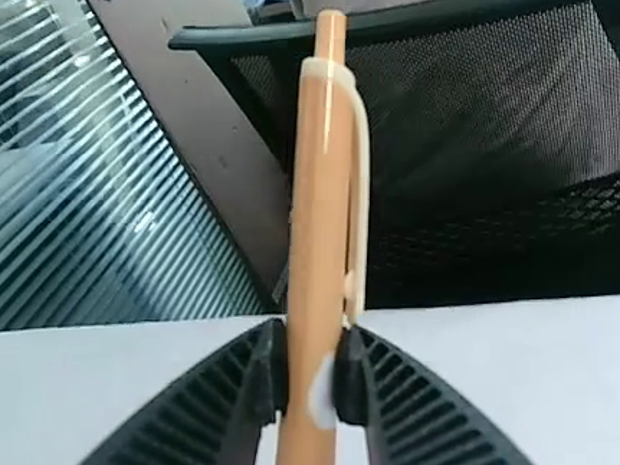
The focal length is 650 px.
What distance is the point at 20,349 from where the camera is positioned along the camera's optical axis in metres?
0.61

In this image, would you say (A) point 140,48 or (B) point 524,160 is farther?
(A) point 140,48

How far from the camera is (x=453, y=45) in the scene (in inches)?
21.39

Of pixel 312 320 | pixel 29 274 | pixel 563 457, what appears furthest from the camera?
pixel 29 274

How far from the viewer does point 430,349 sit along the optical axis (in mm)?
461

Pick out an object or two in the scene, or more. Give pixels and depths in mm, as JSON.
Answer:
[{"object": "yellow pen", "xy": [315, 187], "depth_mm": 130}]

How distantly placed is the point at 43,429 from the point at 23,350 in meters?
0.12

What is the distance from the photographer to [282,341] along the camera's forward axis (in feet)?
0.44

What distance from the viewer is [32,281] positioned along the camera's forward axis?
0.90 meters

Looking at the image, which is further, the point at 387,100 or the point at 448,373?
the point at 387,100

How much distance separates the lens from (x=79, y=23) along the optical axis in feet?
3.38

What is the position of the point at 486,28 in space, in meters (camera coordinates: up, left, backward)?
(0.167, -0.145, -0.529)

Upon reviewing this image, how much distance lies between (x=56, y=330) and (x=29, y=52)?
49.9 centimetres

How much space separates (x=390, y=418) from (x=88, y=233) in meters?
0.96

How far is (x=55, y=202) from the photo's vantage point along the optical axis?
0.95 meters

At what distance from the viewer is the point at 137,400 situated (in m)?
0.51

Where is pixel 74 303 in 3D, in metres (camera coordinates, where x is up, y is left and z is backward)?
(-0.102, 0.339, -0.957)

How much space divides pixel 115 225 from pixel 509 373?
77.3 cm
